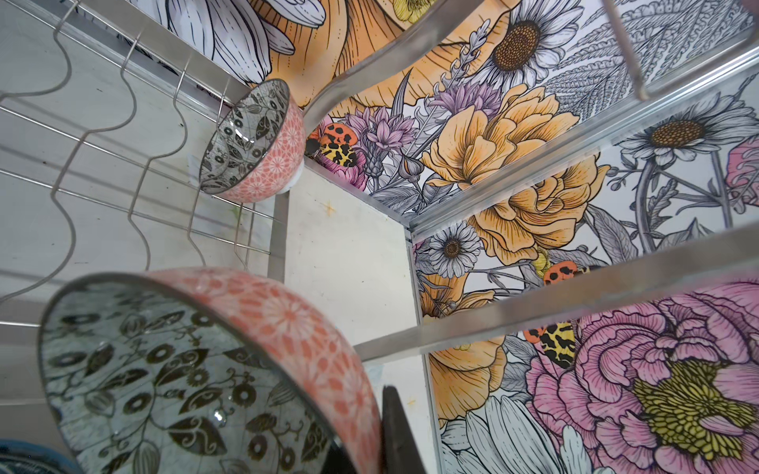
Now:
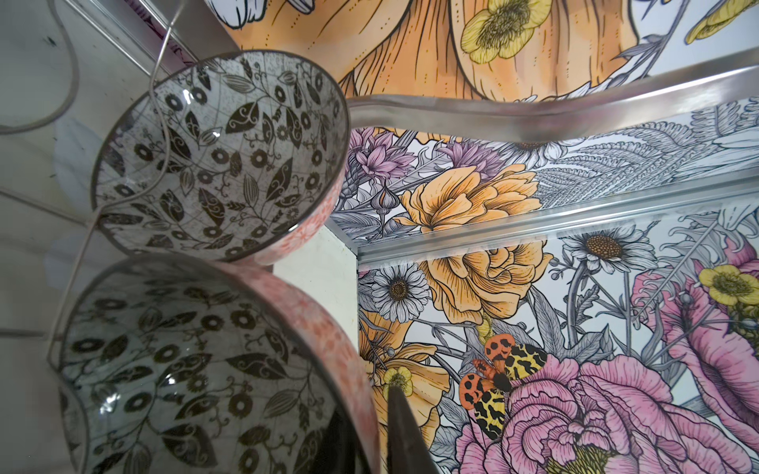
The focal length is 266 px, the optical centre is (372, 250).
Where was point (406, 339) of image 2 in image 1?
[464, 290]
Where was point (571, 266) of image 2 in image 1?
[634, 169]
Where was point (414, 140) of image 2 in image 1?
[404, 105]
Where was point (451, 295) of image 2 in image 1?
[501, 239]
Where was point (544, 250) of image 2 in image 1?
[599, 163]
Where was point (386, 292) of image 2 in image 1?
[441, 254]
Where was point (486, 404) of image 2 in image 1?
[553, 335]
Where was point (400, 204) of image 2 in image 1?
[425, 167]
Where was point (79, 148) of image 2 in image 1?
[197, 168]
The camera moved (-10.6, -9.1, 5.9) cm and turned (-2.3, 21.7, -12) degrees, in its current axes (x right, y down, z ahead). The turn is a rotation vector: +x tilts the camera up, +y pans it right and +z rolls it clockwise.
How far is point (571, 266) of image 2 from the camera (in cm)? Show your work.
Same point in image 1: (634, 169)
Lens distortion: small
Corrected for the turn = (634, 169) rotated by (2.3, -21.7, 12) degrees = (494, 212)
Shift in x = 494 − 571 = -77 px
Pixels from centre = 494 − 372 = 122 px
Depth = (focal length × move right − pixels from centre × move ahead) / shift = (266 × (-10.6) − 122 × 5.9) / (-77) = (-2819.6 − 719.8) / (-77) = -3539.4 / (-77) = 46.0 cm
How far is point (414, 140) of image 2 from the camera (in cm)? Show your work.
Same point in image 1: (404, 105)
Lens distortion: small, but non-square pixels can throw off triangulation
Estimated depth ≈ 32.0 cm
